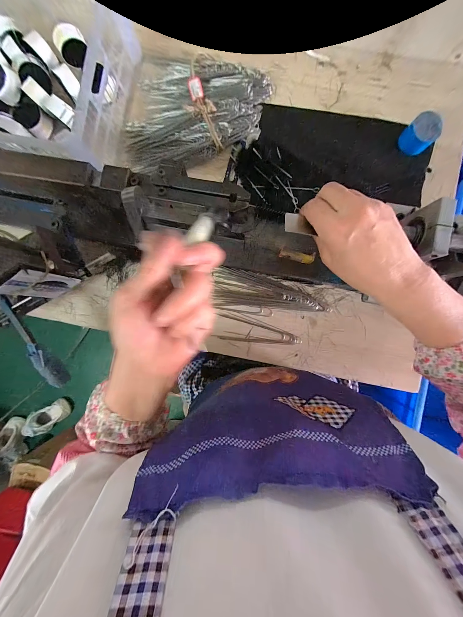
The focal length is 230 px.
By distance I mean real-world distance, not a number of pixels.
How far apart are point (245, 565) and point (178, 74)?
65.9 cm

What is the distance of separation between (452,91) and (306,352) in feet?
1.767

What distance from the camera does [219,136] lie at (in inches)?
15.73

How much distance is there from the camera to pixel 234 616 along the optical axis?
0.382 ft

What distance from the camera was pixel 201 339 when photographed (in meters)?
0.201

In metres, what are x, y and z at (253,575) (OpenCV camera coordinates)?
(0.013, 0.151, 0.128)

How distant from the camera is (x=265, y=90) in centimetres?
41.1

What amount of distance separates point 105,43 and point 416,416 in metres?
0.866

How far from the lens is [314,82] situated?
418 millimetres

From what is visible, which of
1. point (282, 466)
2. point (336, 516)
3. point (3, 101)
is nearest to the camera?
point (336, 516)

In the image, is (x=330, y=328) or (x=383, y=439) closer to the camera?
(x=383, y=439)

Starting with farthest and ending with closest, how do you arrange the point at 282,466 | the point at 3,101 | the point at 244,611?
1. the point at 3,101
2. the point at 282,466
3. the point at 244,611

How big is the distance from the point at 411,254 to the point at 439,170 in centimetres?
35.9

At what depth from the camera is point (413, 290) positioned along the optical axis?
0.673 feet

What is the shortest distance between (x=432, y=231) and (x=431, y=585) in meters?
0.279

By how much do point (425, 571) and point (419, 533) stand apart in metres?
0.019

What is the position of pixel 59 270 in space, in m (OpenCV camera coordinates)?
(-0.234, -0.052, 0.309)

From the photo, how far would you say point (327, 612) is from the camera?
0.112 meters

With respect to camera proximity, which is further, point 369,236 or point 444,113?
point 444,113

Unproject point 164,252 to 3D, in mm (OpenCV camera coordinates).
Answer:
(-49, -41, 166)

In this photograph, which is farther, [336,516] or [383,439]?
[383,439]

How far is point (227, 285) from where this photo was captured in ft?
1.352

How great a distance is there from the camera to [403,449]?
7.54 inches
